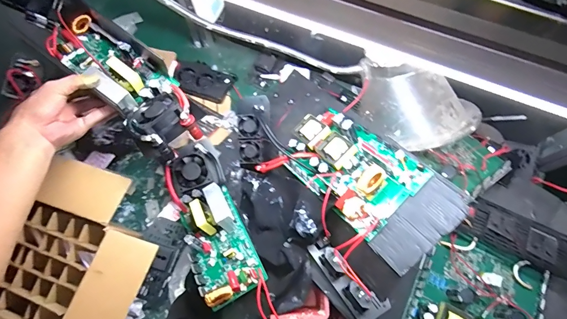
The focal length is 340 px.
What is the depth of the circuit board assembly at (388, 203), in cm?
48.4
